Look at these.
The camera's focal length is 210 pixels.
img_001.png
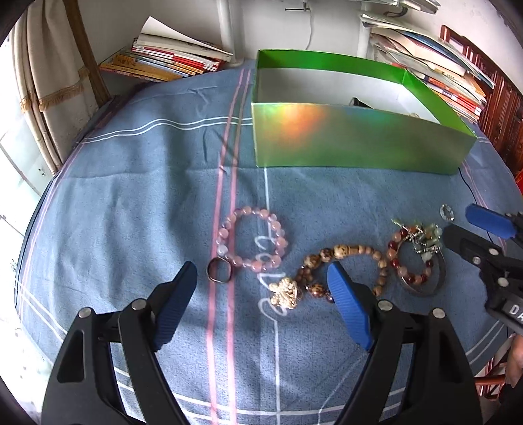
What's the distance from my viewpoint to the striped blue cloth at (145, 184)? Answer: 20.3 cm
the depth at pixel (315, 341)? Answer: 11.6 cm
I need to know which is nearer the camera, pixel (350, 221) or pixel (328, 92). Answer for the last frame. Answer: pixel (350, 221)
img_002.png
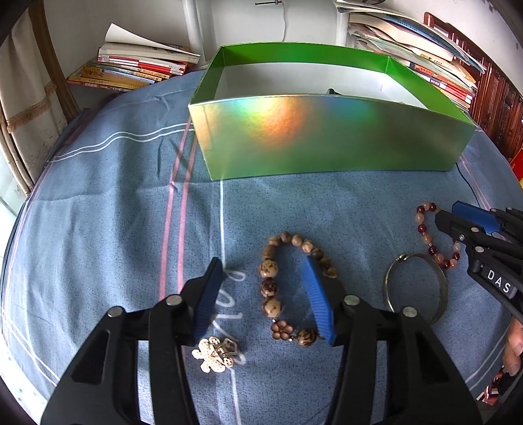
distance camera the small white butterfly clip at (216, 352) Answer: 8.7 cm
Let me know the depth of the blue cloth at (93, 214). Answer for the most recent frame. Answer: 15.8 cm
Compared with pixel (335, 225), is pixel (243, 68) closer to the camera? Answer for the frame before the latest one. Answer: no
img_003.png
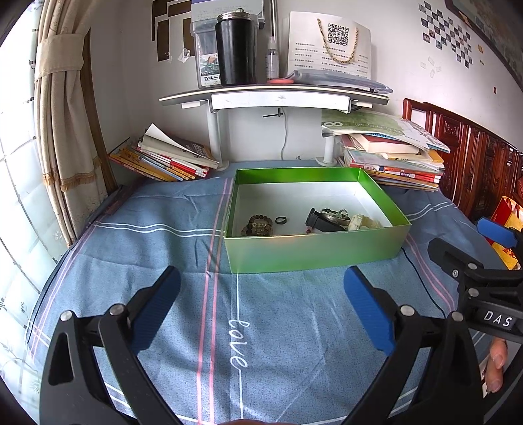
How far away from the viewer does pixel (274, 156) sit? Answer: 66.6 cm
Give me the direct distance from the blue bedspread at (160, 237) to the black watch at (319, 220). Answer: 28.4 cm
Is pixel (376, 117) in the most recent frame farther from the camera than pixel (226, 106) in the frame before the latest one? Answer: yes
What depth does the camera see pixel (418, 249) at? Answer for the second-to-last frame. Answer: 12.5 cm
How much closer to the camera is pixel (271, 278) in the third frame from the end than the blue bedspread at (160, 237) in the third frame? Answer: 19.7 cm
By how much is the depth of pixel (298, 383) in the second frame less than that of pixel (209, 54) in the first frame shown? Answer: 24.6 cm
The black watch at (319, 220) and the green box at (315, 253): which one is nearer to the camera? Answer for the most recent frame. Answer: the green box
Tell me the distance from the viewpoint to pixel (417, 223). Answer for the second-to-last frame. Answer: 13.7 cm
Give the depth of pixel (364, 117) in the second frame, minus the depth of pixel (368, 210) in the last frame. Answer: -26.6 cm
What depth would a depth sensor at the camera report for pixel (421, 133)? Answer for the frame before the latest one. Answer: 12.5 cm
